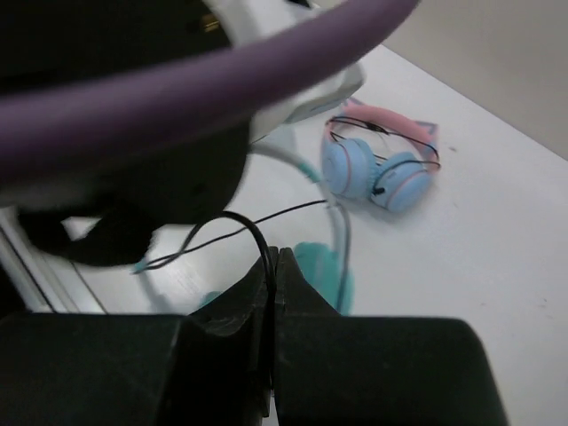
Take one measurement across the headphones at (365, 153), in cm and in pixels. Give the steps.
True size: about 15.7 cm
Edge pixels: (323, 140), (432, 174)
Size in the image = sqrt((432 - 323)^2 + (174 - 140)^2) = 114 px
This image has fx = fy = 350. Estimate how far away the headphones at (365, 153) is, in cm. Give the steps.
Distance = focal length * true size / size in the image = 350 * 15.7 / 114 = 48.2 cm
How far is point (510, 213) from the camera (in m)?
0.52
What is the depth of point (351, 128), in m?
0.58
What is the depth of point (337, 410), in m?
0.03
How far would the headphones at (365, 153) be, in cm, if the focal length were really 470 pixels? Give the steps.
Distance = focal length * true size / size in the image = 470 * 15.7 / 114 = 64.7 cm
